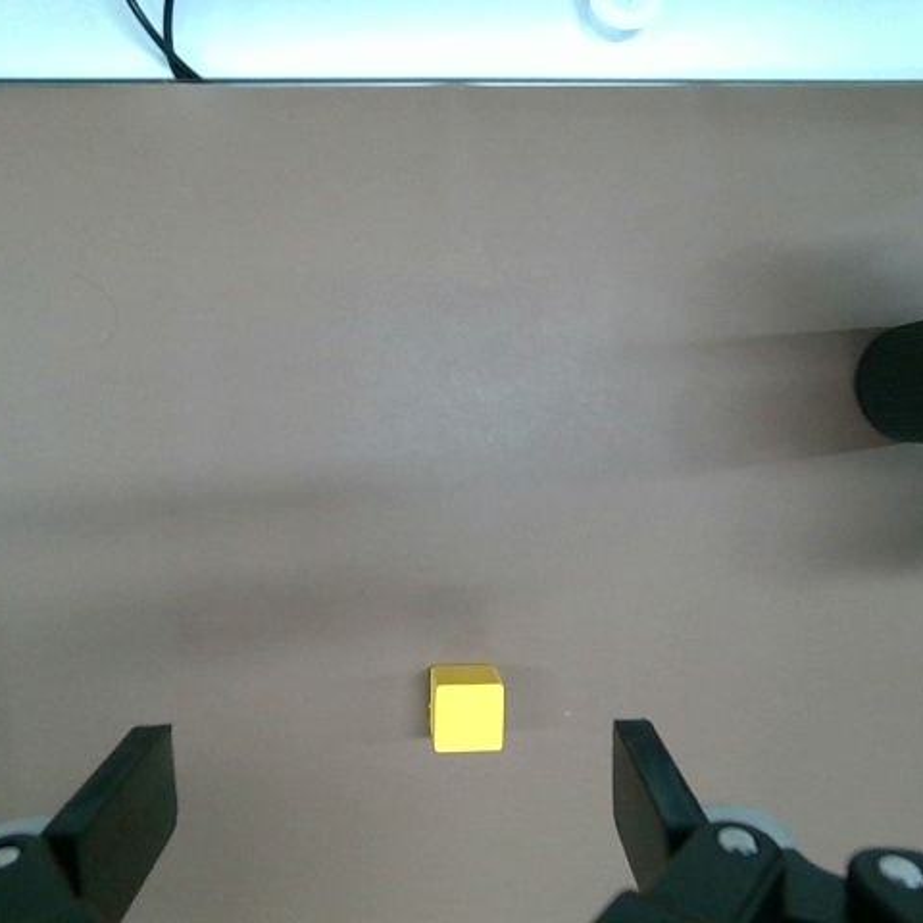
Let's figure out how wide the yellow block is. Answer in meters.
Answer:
roughly 0.052 meters
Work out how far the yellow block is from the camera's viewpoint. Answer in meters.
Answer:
roughly 0.532 meters
